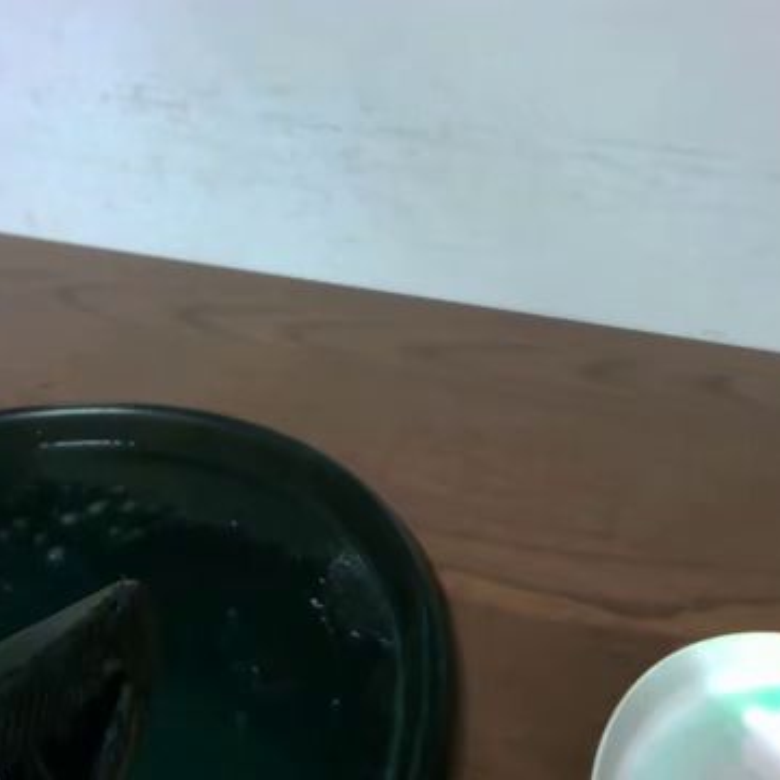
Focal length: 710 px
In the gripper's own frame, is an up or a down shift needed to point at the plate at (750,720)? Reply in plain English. For pointing at the plate at (750,720), the required vertical shift in the tool frame is down.
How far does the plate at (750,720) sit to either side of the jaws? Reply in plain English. The horizontal offset in the image from the tool tip to the plate at (750,720) is 10.1 centimeters right.
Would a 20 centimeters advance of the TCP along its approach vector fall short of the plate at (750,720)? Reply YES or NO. NO.
